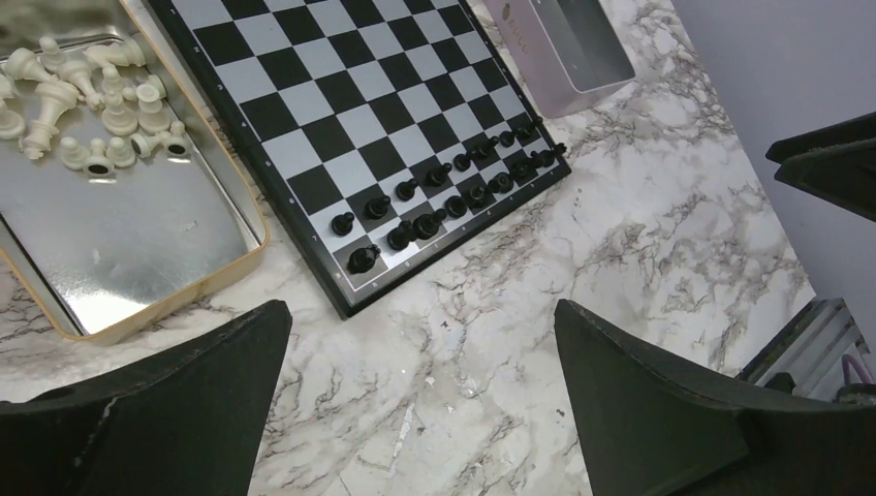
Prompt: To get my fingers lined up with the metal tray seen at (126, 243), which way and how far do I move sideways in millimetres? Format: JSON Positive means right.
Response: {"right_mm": -193}

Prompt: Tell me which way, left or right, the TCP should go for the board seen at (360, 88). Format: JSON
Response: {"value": "left"}

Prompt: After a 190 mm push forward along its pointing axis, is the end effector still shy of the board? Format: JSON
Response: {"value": true}

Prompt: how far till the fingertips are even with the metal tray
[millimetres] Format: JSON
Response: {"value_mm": 106}

